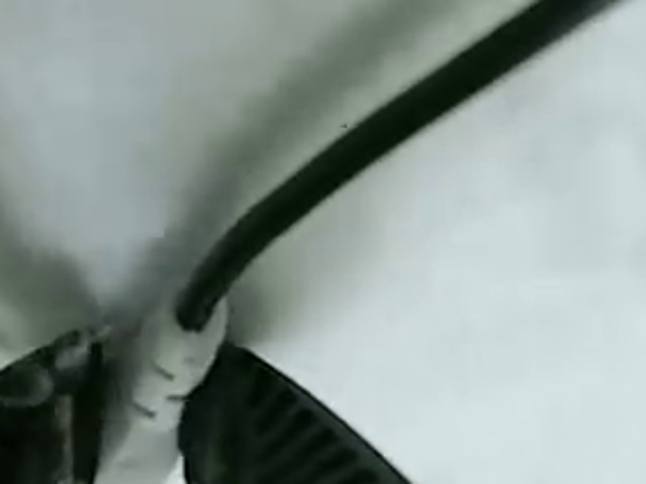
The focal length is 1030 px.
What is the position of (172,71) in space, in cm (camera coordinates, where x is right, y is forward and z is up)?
(-1.2, 8.2, 1.4)

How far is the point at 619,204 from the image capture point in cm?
8.7

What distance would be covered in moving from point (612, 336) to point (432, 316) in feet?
0.054

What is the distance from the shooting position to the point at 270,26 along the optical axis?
75 millimetres

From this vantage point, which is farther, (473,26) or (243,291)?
(243,291)

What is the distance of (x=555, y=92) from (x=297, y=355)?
0.047 metres

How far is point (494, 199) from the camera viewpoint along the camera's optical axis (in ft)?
0.292

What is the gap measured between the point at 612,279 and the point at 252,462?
0.040 metres

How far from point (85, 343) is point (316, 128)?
0.048 meters

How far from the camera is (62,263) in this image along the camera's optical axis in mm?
106

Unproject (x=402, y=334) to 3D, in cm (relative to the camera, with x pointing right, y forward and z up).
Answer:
(0.8, 10.8, -0.9)

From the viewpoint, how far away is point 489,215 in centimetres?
9.1

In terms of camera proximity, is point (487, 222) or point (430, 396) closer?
point (487, 222)

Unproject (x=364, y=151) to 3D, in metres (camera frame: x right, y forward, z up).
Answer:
(0.003, 0.085, 0.007)

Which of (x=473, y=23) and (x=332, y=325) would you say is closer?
(x=473, y=23)

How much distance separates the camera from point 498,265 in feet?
0.315

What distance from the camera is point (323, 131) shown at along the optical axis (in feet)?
0.278

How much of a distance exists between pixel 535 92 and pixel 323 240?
26 millimetres

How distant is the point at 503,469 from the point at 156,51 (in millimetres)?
72

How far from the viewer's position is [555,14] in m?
0.072

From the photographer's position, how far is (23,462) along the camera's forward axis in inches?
4.05
